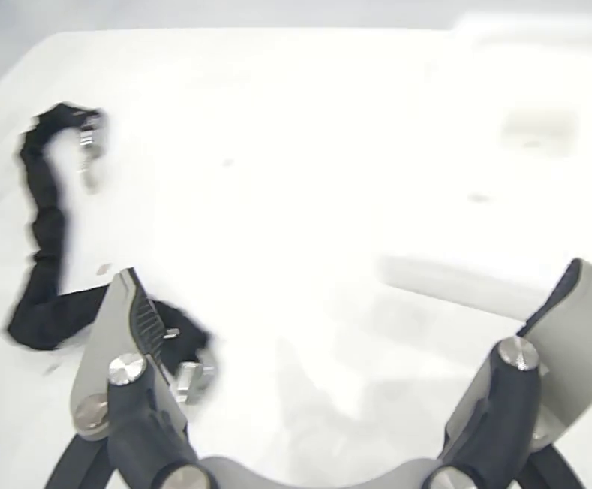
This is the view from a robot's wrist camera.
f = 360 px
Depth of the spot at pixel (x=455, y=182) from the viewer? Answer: That's 19.6 cm.
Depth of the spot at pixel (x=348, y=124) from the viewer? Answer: That's 29.4 cm.
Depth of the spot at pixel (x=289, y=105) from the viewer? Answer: That's 32.9 cm.
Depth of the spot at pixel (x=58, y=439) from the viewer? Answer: That's 24.3 cm.
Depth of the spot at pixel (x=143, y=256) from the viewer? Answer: That's 29.7 cm.
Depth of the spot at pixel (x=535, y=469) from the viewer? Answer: That's 7.5 cm.
